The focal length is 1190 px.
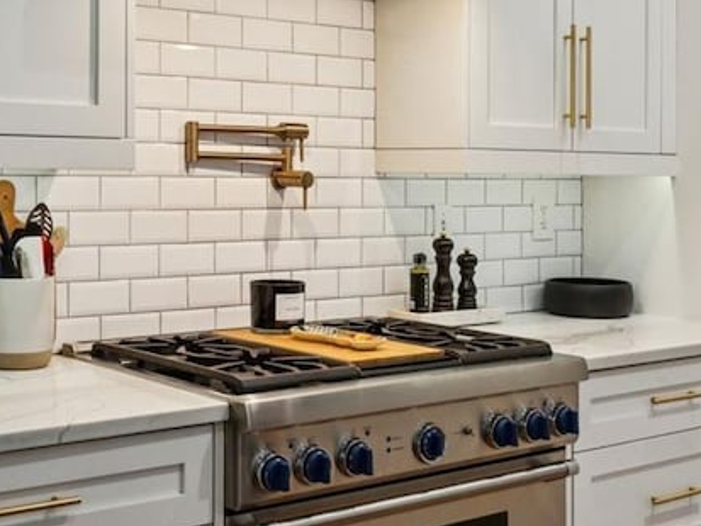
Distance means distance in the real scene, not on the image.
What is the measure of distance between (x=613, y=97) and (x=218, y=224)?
120 centimetres

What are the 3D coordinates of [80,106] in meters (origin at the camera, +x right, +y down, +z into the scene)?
(-0.53, -0.31, 2.31)

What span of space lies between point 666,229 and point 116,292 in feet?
5.50

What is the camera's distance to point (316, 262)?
10.3 feet

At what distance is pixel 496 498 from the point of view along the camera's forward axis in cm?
254

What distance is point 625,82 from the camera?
3.37m

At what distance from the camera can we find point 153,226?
2.81 metres

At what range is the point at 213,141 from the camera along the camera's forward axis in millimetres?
2908

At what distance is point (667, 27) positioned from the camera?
3.45m

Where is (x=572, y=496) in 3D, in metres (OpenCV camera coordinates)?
(0.51, 0.53, 2.76)

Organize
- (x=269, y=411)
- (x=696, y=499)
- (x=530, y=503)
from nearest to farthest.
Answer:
1. (x=269, y=411)
2. (x=530, y=503)
3. (x=696, y=499)

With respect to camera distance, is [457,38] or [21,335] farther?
[457,38]

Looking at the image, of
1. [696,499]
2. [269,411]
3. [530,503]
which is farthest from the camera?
[696,499]

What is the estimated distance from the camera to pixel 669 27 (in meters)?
3.46

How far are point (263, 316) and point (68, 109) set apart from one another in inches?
29.5

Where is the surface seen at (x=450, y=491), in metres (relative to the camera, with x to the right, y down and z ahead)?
(0.20, 0.46, 2.42)

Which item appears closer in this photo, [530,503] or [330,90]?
[530,503]

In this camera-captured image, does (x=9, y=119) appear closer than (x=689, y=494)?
Yes

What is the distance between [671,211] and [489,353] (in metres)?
1.16

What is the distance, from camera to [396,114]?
317cm

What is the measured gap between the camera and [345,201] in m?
3.18

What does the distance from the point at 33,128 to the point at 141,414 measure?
2.04 feet

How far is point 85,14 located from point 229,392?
799 millimetres
